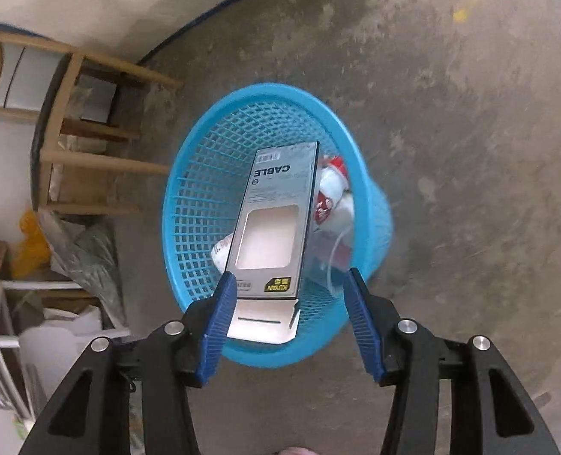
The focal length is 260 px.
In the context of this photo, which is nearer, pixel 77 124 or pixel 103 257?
pixel 77 124

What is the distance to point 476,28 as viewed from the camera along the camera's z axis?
22.5 centimetres

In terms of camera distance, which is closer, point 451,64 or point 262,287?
point 262,287

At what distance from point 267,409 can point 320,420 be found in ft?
0.436

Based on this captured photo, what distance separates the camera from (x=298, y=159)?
0.887 feet

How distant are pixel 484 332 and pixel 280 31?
0.669m

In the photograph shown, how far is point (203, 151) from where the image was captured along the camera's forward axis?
28.1 cm

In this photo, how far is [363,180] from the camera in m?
0.145

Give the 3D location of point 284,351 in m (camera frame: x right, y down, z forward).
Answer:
(0.002, 0.094, 0.184)

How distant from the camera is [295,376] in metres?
0.433

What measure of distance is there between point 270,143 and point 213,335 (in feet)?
0.826

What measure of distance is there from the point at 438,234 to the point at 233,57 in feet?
1.988

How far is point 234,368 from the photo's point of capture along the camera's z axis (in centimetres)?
53.7

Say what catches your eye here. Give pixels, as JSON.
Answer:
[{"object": "white rack", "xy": [34, 307]}, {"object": "blue mesh basket", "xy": [197, 204]}, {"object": "grey cable box", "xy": [276, 226]}, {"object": "red label", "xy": [322, 210]}]

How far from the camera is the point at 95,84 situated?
1011 mm

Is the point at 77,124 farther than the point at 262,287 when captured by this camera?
Yes

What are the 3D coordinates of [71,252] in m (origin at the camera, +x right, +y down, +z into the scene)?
(-1.055, 0.142, 1.019)

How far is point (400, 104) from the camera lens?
324mm
